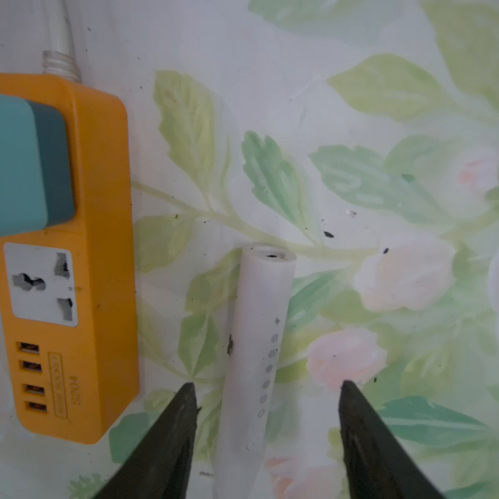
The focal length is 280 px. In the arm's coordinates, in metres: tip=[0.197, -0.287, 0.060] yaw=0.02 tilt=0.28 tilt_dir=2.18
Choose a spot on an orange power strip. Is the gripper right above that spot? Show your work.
Orange power strip: at (104, 303)
Where the gripper would land: (282, 343)
Offset right in the image ≈ -0.083 m
Offset up in the image ≈ 0.015 m
Image right, in the arm's axes = (cos(yaw), sin(yaw)) = (cos(0.02), sin(0.02)) = (1.000, 0.020)
Image up, in the arm's axes = (-sin(yaw), cos(yaw)) = (-0.020, 1.000)
Move = offset right × image right + offset up × image up = -0.083 × (1.000, 0.020) + 0.015 × (-0.020, 1.000) = (-0.083, 0.013) m
Goal = tip + move = (0.197, -0.287) + (-0.083, 0.013) = (0.114, -0.274) m
Distance to move = √((-0.083)² + 0.013²) = 0.084 m
Lined up (within 0.02 m)? 0.084 ≥ 0.02, so no
